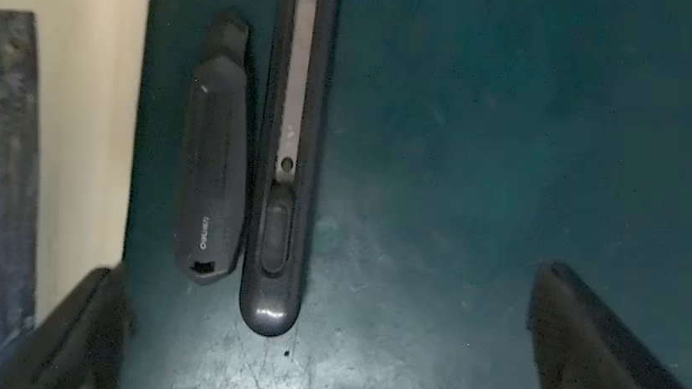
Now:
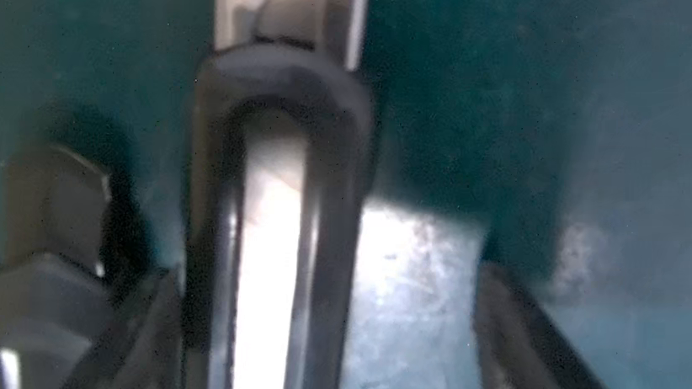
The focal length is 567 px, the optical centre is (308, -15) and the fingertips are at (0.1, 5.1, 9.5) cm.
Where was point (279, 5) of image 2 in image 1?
out of view
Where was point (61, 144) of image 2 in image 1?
[225, 22]
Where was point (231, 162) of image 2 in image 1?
[293, 6]
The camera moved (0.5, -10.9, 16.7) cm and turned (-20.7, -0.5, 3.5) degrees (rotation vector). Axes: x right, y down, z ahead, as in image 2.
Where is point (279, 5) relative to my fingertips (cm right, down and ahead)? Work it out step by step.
In image 1: out of view, so can't triangulate
Estimated depth ≈ 8.2 cm
Right of the camera = (x − centre x) × depth / focal length = (279 − 308) × 8.2 / 567 = -0.4 cm
Down from the camera = (y − centre y) × depth / focal length = (5 − (-15)) × 8.2 / 567 = 0.3 cm
Offset = (right, down, depth) − fingertips = (-0.4, 0.3, 8.2) − (0.1, 5.1, 9.5) = (-0.5, -4.8, -1.3) cm
Between the fingers? no
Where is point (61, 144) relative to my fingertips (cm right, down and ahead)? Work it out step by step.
In image 1: (225, 22)
Lens distortion: small
Without the rotation = (225, 22) rotated by (20.7, 0.5, -3.5) degrees = (223, -183)
Disparity in y = -183 − 144 = -327 px
Pixels from centre = -183 − (-15) = -168 px
Depth = (focal length × move down − pixels from centre × move ahead) / disparity = (567 × (-10.9) − (-168) × 16.7) / (-327) = (-6180.3 − (-2805.6)) / (-327) = -3374.7 / (-327) = 10.3 cm
Right of the camera ≈ -4.5 cm
Down from the camera ≈ 2.7 cm
Offset = (right, down, depth) − fingertips = (-4.5, 2.7, 10.3) − (0.1, 5.1, 9.5) = (-4.6, -2.4, 0.8) cm
Between the fingers? no
